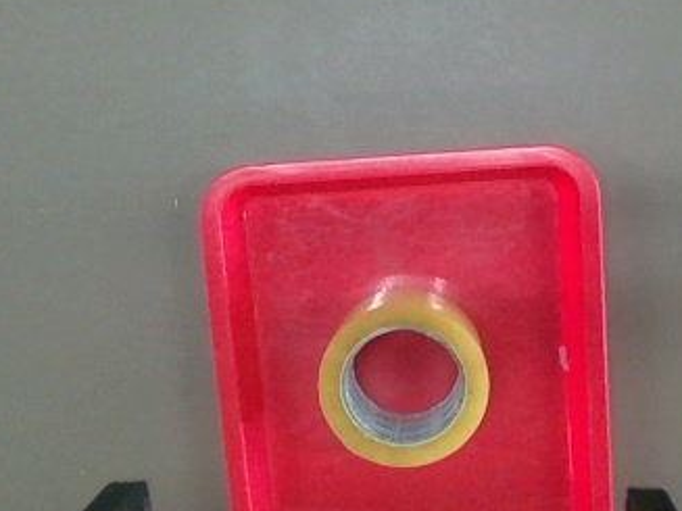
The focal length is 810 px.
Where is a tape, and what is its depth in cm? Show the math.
Pixel: (391, 439)
Opposite edges: (404, 288), (404, 466)
Apparent size = 466 - 288 = 178 px
Real size ≈ 11.7 cm
Distance from the camera = focal length * real size / apparent size = 810 * 11.7 / 178 = 53.2 cm
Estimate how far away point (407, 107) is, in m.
0.554
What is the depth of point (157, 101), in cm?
55.1
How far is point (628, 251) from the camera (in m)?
0.569
